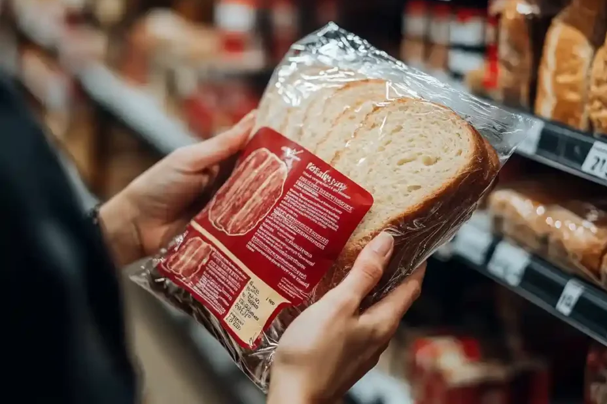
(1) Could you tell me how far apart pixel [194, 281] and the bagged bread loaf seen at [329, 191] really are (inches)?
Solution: About 6 inches.
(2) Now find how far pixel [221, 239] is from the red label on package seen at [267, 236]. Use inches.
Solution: About 2 inches.
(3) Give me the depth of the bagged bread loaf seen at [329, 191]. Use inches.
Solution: About 31 inches.
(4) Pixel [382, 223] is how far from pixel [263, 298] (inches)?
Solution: About 4 inches.
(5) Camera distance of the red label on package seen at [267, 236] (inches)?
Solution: About 32 inches.
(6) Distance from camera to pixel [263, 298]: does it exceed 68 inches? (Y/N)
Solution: N.
